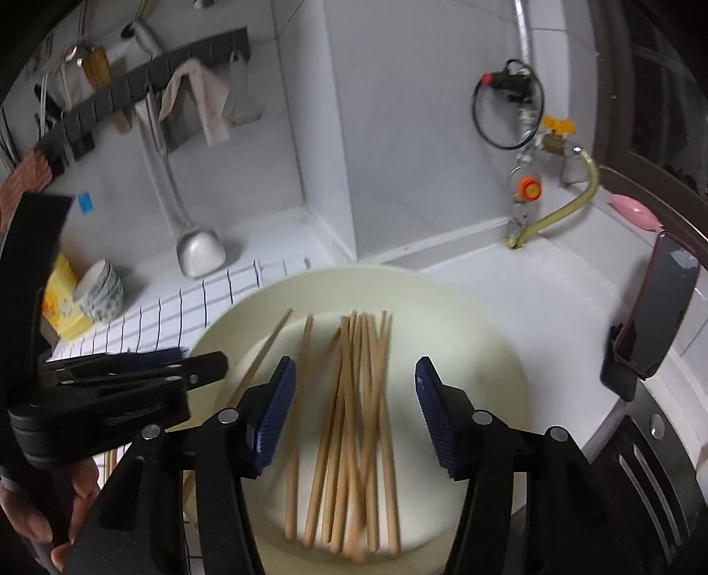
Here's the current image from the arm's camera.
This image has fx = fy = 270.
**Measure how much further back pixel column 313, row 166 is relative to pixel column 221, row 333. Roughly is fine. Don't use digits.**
Fifteen centimetres

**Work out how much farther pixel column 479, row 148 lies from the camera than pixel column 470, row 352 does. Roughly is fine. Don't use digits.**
Seven centimetres

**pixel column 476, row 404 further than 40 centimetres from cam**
No

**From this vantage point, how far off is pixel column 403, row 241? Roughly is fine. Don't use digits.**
Thirty-six centimetres

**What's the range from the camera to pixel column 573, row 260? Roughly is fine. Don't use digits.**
Thirty-two centimetres

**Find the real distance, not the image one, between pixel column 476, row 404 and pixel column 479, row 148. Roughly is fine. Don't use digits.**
Thirty-three centimetres

